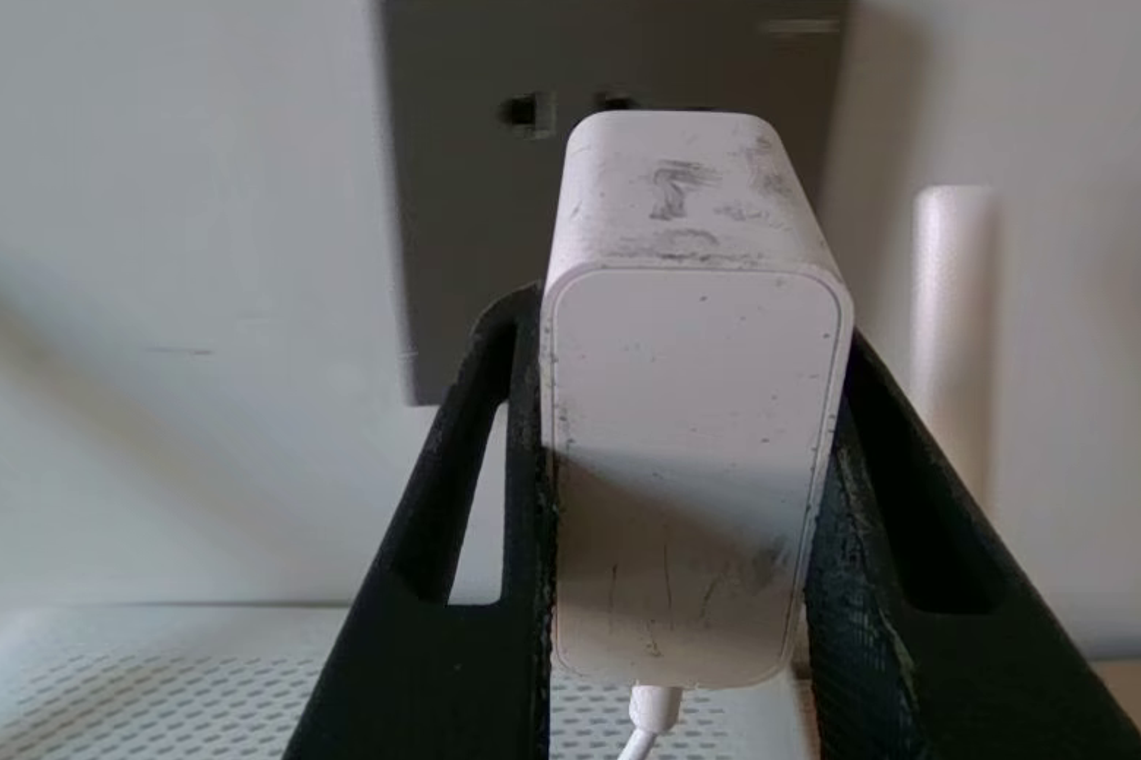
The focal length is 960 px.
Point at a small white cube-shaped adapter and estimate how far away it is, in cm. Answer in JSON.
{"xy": [695, 297], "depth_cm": 9.0}
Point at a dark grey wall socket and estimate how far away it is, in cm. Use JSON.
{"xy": [514, 56], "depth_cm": 17.3}
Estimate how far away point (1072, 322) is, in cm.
22.2
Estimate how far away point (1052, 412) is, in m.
0.24
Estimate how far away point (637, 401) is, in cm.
9.6
